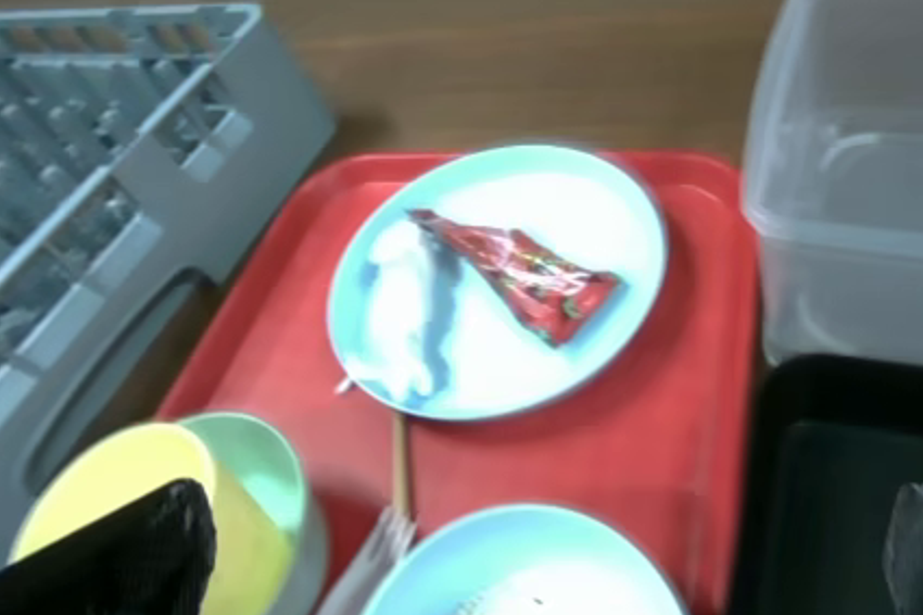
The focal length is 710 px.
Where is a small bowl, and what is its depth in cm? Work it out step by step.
Position in the image: (546, 576)
Edges: (385, 578), (665, 578)
Size in the image = 665 - 385 = 280 px
Physical size ≈ 10.1 cm
Depth = focal length * physical size / size in the image = 710 * 10.1 / 280 = 25.6 cm
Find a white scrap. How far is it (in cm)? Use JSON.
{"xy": [405, 314], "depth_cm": 38.7}
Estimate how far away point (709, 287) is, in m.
0.363
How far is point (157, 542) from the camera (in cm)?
8.2
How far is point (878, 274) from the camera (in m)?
0.254
